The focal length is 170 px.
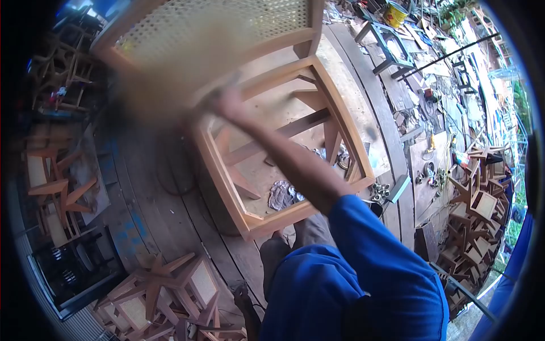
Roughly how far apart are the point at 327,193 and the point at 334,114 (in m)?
0.332

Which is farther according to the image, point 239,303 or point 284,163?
point 239,303

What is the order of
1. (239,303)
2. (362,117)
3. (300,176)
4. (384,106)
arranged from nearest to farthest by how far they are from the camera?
(300,176) → (239,303) → (362,117) → (384,106)

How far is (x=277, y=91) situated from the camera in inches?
37.11

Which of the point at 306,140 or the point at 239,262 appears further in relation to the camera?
the point at 239,262

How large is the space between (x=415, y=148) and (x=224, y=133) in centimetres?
197.8

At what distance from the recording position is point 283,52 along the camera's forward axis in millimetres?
911

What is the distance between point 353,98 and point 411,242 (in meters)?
1.900

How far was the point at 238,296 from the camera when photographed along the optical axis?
1.962 ft

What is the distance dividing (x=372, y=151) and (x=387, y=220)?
916mm

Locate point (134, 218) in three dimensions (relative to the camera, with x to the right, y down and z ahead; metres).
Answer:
(-1.686, 0.535, 1.562)

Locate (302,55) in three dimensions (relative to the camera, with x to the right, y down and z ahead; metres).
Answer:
(0.101, -0.414, 0.499)

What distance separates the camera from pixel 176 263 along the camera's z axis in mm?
1415

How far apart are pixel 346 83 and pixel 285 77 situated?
2.137 ft

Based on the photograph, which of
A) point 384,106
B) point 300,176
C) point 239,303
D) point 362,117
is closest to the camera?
point 300,176

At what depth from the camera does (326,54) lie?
0.899 meters

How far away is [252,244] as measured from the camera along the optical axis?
1.439 m

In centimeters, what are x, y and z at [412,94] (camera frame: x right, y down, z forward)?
(169.5, -97.0, 145.0)

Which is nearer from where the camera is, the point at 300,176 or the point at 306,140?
the point at 300,176

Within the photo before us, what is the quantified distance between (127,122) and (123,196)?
0.926 meters

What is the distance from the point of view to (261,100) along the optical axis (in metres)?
0.957

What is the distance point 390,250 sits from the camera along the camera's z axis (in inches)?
6.67

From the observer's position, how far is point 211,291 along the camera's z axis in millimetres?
1379
